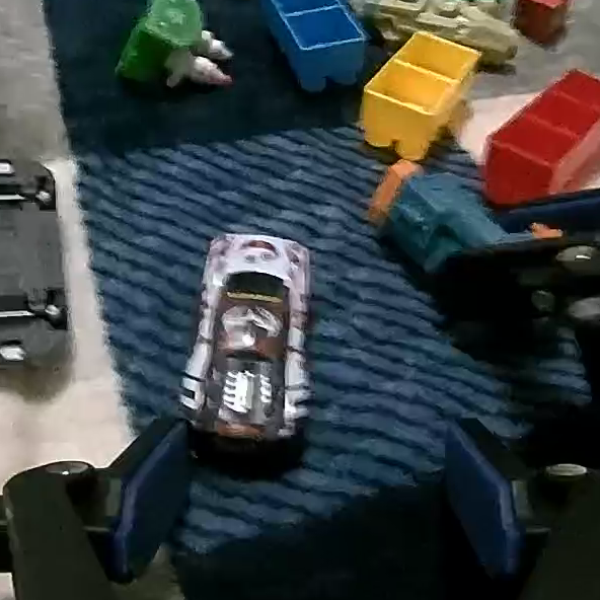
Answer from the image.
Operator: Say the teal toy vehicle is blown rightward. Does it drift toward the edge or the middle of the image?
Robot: the edge
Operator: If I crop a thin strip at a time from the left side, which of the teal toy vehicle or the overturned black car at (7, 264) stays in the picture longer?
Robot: the teal toy vehicle
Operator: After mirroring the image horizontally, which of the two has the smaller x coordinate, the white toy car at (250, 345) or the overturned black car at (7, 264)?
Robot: the white toy car
